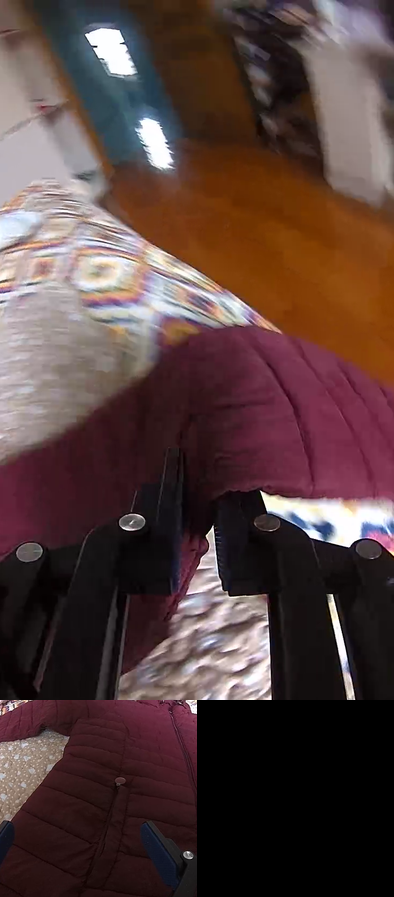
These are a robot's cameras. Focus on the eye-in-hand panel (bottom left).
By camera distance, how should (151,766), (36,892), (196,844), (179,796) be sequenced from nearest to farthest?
(36,892) < (196,844) < (179,796) < (151,766)

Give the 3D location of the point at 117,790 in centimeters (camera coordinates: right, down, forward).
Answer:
(2.9, -1.2, 23.2)

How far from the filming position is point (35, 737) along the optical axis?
316 mm

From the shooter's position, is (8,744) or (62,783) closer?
(62,783)

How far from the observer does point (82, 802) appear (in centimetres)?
20.8

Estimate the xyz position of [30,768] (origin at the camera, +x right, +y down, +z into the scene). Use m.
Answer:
(-0.125, -0.053, 0.260)

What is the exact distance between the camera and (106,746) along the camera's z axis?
278mm

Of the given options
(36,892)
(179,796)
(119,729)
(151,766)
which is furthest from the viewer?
(119,729)

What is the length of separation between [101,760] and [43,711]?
0.201 metres

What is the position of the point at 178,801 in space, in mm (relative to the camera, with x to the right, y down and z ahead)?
(128, 8, 224)

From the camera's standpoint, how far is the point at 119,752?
27.5 cm

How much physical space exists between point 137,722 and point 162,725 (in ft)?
0.251

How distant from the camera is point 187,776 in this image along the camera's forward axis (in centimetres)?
25.9

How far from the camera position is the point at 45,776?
0.838 ft

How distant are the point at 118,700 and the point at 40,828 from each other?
0.428m

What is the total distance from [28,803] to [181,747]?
1.111ft

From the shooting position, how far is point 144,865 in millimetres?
166

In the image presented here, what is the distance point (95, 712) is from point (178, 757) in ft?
0.724

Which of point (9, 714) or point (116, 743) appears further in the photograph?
point (9, 714)

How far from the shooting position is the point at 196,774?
261mm

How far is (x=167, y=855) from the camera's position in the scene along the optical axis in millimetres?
79

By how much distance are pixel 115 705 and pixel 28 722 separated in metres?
0.243

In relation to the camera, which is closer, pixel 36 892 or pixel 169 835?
pixel 36 892
